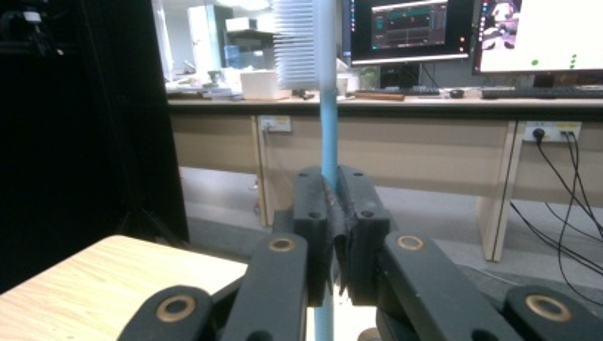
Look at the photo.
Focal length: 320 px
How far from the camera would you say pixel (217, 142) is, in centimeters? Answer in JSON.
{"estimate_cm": 183.0}
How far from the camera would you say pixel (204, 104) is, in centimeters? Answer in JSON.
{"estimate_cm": 127.3}
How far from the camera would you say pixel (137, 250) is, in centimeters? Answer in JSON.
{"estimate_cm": 57.2}
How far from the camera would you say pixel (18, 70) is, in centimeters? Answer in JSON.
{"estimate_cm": 111.4}
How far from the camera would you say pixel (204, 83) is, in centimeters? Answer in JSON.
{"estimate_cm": 200.2}
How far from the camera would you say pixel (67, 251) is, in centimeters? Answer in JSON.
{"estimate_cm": 131.2}
